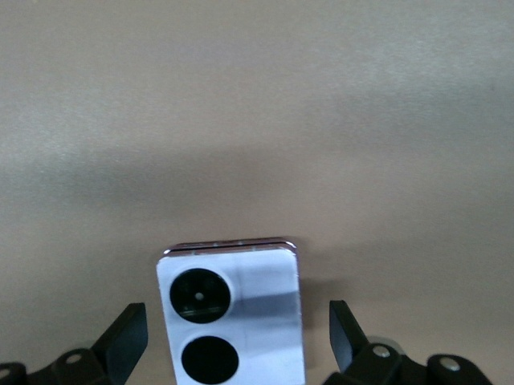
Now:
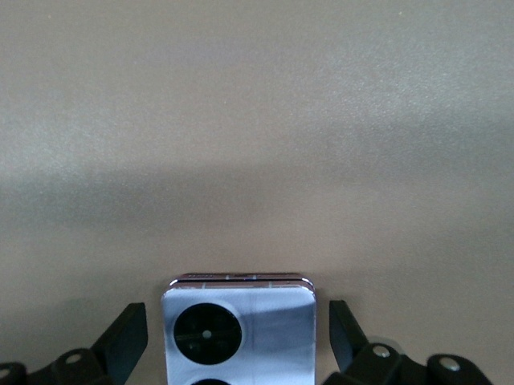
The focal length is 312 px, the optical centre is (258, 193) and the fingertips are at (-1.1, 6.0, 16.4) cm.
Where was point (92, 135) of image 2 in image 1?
[85, 115]
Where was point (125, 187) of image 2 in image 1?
[119, 163]
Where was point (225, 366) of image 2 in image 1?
[218, 324]
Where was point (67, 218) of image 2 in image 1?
[67, 195]
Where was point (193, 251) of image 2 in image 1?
[185, 222]
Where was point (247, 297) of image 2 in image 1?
[234, 260]
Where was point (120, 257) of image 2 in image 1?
[119, 229]
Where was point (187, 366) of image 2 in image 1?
[184, 325]
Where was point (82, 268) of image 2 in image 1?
[84, 239]
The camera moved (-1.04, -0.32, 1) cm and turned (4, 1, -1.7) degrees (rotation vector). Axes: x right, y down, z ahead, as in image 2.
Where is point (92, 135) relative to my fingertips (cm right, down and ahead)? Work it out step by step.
Same point in image 1: (85, 115)
Lens distortion: small
Corrected for the turn = (85, 115) rotated by (-4, -1, 1.7) degrees = (83, 132)
Parallax in x = 83 - 92 = -9 px, too small to triangulate
Depth by eye ≈ 14.9 cm
Right of the camera = (x - centre x) * depth / focal length = (92 - 258) * 14.9 / 312 = -7.9 cm
Down from the camera = (y - centre y) * depth / focal length = (135 - 193) * 14.9 / 312 = -2.8 cm
Offset = (right, down, depth) - fingertips = (-7.9, -2.8, 14.9) - (-1.1, 6.0, 16.4) = (-6.8, -8.8, -1.5) cm
If I closed now, would that point be between the fingertips? no
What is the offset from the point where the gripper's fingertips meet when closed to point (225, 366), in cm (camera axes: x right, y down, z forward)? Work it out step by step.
Same point in image 1: (218, 324)
Lens distortion: small
Corrected for the turn = (218, 324) rotated by (-4, -1, 1.7) degrees = (207, 349)
Parallax in x = 207 - 225 = -18 px
Pixels from centre = 207 - 258 = -51 px
Depth = (focal length * move right - pixels from centre * move ahead) / parallax = (312 * (-1.04) - (-51) * 1) / (-18) = (-324.48 - (-51)) / (-18) = -273.48 / (-18) = 15.2 cm
Right of the camera = (x - centre x) * depth / focal length = (225 - 258) * 15.2 / 312 = -1.6 cm
Down from the camera = (y - centre y) * depth / focal length = (366 - 193) * 15.2 / 312 = 8.4 cm
Offset = (right, down, depth) - fingertips = (-1.6, 8.4, 15.2) - (-1.1, 6.0, 16.4) = (-0.5, 2.4, -1.2) cm
If I closed now, would that point be between the fingertips? no
